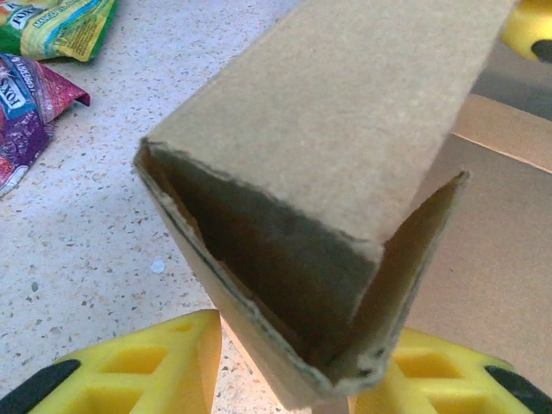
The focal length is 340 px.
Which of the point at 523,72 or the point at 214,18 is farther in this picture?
the point at 214,18

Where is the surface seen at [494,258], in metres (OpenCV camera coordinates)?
(0.124, 0.029, 0.188)

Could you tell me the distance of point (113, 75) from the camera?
0.269 meters

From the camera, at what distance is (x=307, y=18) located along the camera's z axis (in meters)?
0.075

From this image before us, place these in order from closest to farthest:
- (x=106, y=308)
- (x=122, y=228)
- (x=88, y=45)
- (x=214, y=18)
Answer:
1. (x=106, y=308)
2. (x=122, y=228)
3. (x=88, y=45)
4. (x=214, y=18)

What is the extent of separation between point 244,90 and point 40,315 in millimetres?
171

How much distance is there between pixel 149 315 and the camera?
0.170 m

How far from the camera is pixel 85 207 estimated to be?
203 millimetres

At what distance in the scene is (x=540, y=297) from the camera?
177 millimetres

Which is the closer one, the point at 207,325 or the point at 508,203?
the point at 207,325

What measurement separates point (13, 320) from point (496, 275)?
254mm

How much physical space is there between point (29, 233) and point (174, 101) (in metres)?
0.132

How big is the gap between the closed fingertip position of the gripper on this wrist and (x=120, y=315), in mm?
113

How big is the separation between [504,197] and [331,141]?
19.8 centimetres

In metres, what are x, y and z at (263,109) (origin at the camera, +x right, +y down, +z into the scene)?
(-0.002, -0.018, 0.063)

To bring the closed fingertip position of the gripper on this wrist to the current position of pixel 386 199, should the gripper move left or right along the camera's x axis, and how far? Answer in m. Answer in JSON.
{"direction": "right", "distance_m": 0.016}

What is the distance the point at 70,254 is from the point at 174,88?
147 millimetres

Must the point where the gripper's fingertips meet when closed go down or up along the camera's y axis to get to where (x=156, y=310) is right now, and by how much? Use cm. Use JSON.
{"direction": "down", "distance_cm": 1.9}

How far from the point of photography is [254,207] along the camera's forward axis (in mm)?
58

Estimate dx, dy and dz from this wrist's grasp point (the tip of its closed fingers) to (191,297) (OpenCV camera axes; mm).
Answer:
(-45, 14, 83)

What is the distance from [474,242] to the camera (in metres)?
0.193

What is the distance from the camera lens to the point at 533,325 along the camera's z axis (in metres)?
0.169

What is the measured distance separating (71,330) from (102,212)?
0.225 feet

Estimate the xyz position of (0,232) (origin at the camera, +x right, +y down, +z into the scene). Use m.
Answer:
(-0.159, 0.015, 0.192)

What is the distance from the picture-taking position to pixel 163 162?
0.203 feet

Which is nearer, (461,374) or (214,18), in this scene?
(461,374)

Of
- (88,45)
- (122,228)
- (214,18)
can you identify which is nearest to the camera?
(122,228)
